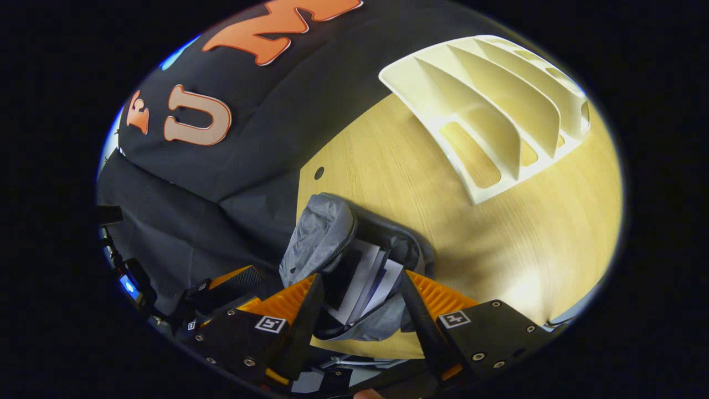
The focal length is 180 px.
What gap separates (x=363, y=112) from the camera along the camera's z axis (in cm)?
55.2

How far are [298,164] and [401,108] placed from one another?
1.687 ft

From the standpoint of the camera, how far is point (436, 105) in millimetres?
276

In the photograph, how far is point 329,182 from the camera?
0.554m

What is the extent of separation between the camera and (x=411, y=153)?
360 mm

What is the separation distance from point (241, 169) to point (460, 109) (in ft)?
2.705

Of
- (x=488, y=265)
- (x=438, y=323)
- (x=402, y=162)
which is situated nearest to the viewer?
(x=438, y=323)

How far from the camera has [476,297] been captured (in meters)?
0.177

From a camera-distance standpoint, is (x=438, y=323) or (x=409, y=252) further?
(x=409, y=252)

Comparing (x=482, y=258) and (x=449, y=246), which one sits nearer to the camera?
(x=482, y=258)

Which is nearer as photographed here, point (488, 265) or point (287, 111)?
point (488, 265)

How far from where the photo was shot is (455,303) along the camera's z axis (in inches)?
3.13

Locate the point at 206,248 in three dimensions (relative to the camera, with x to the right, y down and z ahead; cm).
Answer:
(-60.5, 20.4, 51.0)

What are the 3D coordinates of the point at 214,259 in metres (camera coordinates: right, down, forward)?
(-0.613, 0.273, 0.557)

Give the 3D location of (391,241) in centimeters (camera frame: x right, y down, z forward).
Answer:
(5.9, 7.1, 28.5)

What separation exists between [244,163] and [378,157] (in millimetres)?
572

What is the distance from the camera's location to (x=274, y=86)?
0.364 metres

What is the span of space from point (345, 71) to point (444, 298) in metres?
0.580

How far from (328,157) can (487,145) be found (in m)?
0.518

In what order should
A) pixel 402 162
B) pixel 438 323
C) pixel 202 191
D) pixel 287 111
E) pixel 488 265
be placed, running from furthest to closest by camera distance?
1. pixel 202 191
2. pixel 287 111
3. pixel 402 162
4. pixel 488 265
5. pixel 438 323

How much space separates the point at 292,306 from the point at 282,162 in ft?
2.404

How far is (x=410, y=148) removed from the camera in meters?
0.368

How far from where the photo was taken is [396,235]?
28.1 cm
